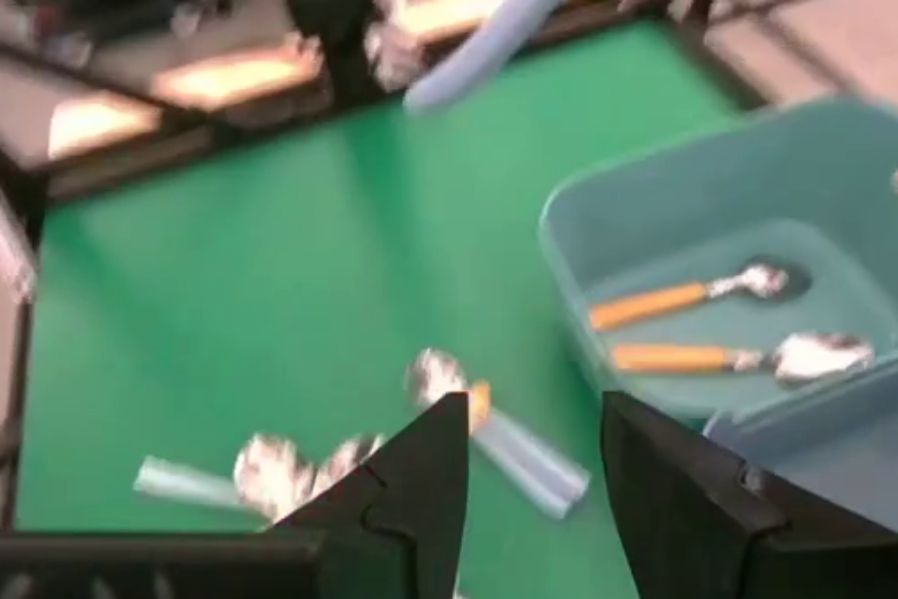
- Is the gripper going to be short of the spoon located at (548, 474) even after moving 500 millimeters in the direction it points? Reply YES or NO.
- NO
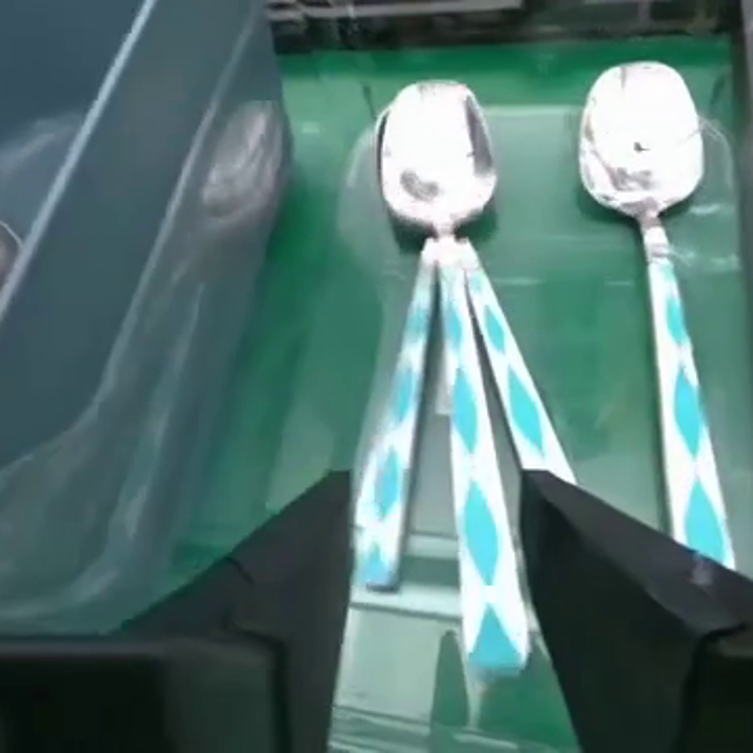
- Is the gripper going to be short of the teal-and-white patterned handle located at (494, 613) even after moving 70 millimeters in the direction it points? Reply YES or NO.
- NO
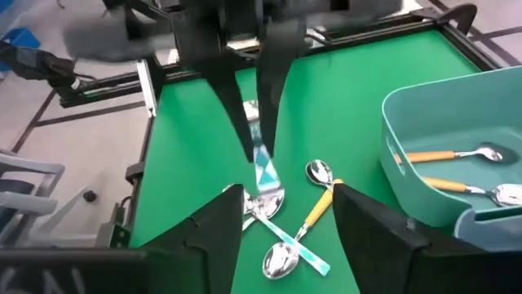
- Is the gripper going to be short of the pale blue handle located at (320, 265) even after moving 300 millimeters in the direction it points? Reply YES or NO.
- NO
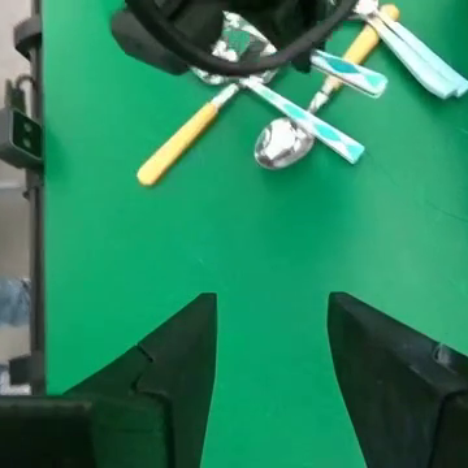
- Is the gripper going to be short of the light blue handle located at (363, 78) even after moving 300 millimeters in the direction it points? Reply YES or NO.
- NO
